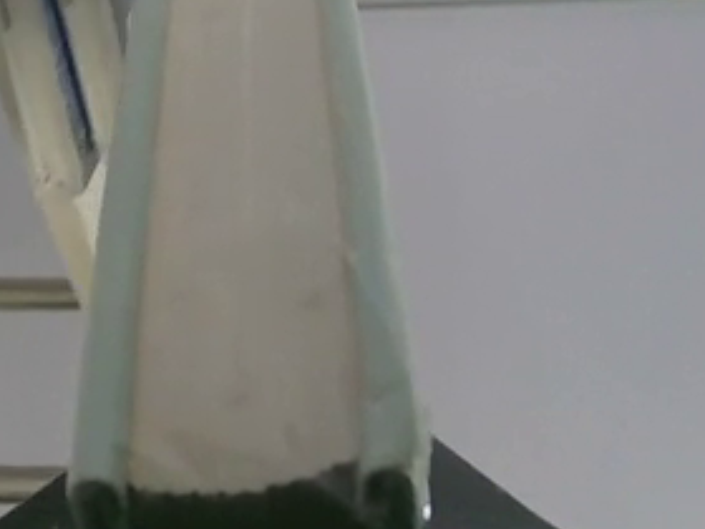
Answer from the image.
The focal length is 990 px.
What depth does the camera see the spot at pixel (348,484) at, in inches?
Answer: 2.6 inches
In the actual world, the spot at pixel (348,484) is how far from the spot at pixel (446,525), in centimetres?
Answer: 2.4 centimetres
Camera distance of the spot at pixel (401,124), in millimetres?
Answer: 921 millimetres
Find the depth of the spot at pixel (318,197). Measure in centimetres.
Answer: 7.5 centimetres
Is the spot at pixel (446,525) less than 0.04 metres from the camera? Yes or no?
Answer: No
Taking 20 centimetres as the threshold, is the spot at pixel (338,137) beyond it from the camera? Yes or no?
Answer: No
